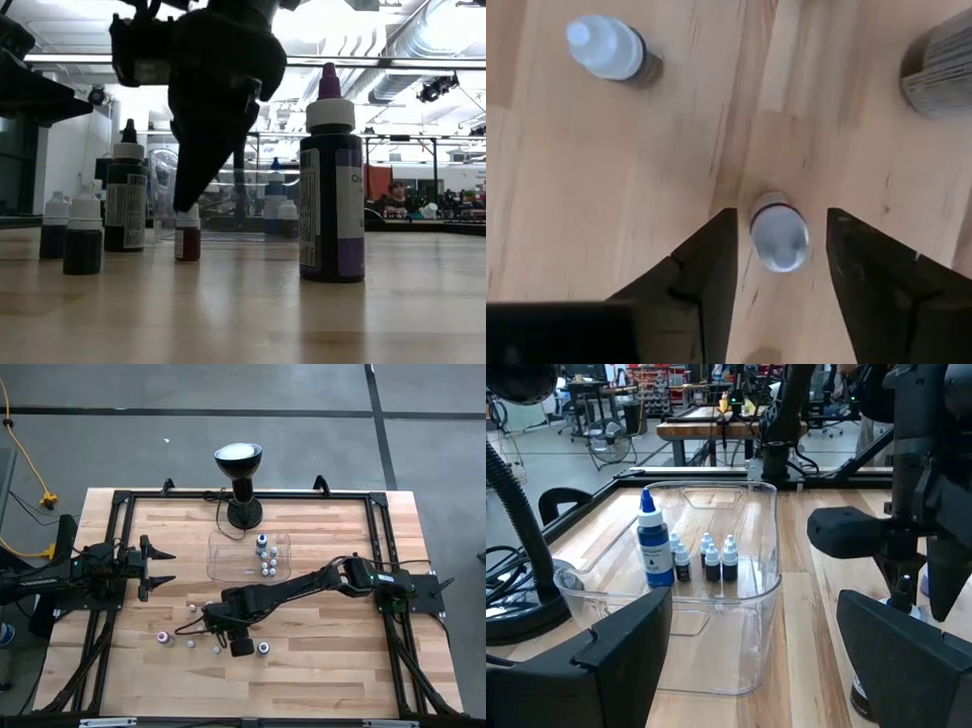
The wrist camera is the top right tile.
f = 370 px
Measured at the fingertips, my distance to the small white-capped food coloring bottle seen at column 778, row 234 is 0.5 centimetres.
